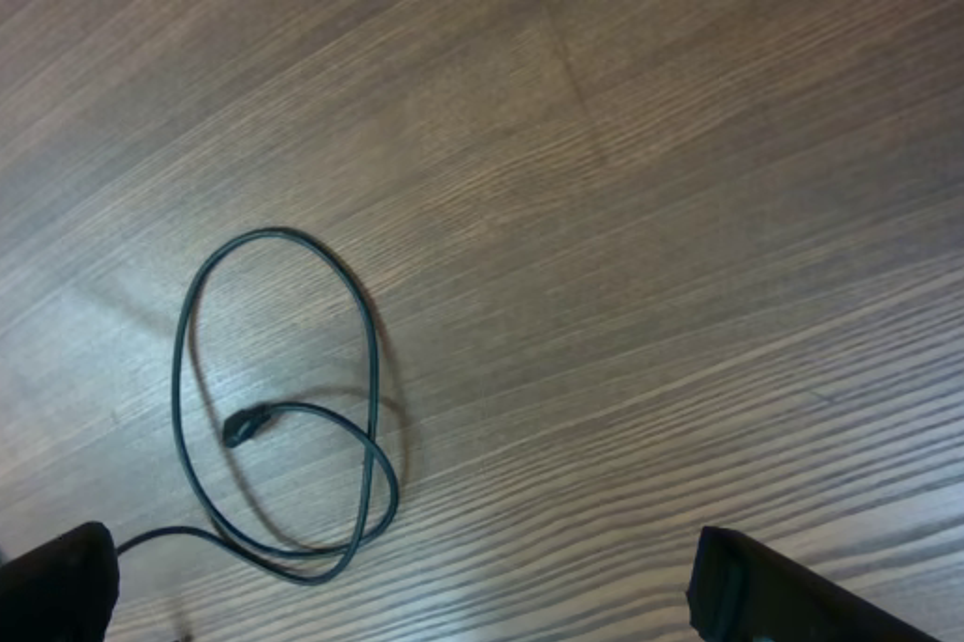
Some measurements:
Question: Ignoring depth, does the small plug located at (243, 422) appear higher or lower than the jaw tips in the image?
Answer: Higher

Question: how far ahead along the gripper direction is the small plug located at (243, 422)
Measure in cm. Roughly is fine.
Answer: 28 centimetres

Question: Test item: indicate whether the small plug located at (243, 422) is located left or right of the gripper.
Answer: Left

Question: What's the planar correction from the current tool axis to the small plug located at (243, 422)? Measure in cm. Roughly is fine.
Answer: 12 centimetres left / 16 centimetres down

